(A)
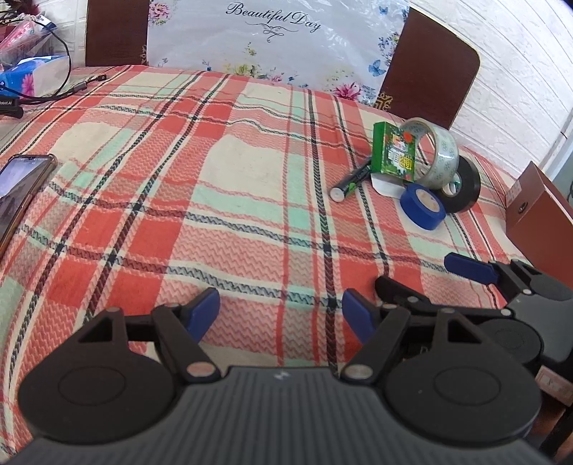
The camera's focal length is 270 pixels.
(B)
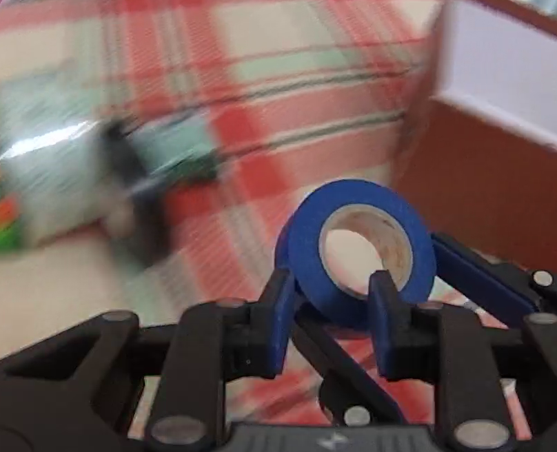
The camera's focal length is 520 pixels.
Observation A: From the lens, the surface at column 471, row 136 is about 53.0 cm away.
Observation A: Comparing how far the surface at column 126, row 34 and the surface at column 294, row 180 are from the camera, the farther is the surface at column 126, row 34.
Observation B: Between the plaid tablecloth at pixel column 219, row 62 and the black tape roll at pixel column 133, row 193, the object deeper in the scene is the plaid tablecloth.
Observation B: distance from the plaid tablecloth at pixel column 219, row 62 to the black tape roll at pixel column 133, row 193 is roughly 19.4 cm
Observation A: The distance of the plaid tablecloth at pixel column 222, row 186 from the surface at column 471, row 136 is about 66.1 cm.
